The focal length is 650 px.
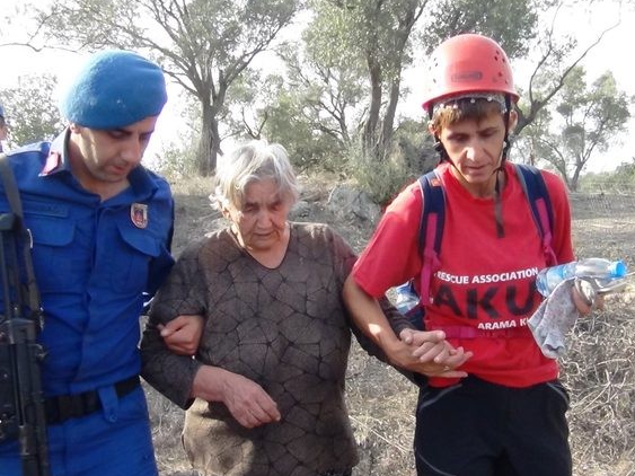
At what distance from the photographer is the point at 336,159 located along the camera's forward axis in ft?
47.3

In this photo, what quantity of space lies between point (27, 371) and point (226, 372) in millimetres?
527

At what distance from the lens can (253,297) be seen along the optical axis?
6.53 ft

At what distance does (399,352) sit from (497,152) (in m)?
0.64

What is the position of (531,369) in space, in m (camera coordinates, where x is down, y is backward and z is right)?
(0.39, -1.91, 0.63)

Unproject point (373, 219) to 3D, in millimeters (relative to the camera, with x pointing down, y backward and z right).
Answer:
(-295, -10255, 892)

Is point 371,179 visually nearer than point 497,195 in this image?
No

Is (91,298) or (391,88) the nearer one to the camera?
(91,298)

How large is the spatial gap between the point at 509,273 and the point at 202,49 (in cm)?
1871

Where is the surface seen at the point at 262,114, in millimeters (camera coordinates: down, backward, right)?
(-4652, -24540, -2074)

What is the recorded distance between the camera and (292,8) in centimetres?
1936

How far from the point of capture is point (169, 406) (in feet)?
14.8

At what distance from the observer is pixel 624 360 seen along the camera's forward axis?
13.1 ft

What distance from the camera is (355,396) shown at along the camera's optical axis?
4359 mm

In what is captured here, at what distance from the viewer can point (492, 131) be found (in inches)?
74.1

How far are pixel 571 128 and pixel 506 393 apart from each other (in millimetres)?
39335

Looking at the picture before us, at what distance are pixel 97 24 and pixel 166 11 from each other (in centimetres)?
203

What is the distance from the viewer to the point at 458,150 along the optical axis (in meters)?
1.89

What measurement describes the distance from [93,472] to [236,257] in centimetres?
73

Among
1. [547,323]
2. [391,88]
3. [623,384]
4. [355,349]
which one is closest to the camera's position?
[547,323]

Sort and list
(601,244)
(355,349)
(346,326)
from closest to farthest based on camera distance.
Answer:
(346,326) → (355,349) → (601,244)

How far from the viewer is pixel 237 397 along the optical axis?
187cm
